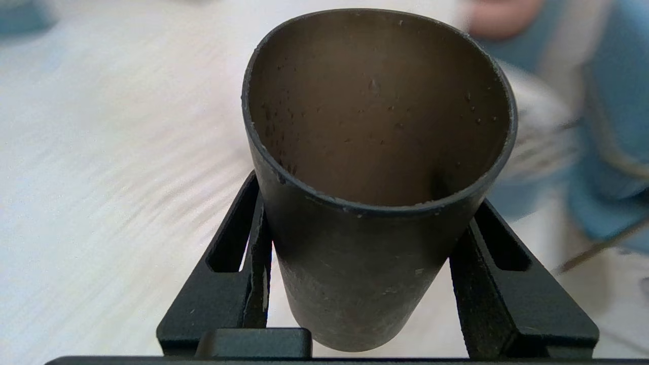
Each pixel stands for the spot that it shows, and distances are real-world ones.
### Say how far pixel (402, 118) is from pixel (34, 217). Answer in a sentence.
Measured in 3D, the distance from pixel (402, 118) to pixel (34, 217) is 37.4cm.

### Find out if pixel (182, 95) is farther than 20cm from the camera
yes

### whether pixel (402, 118) is farther from the viewer than pixel (112, 59)
no

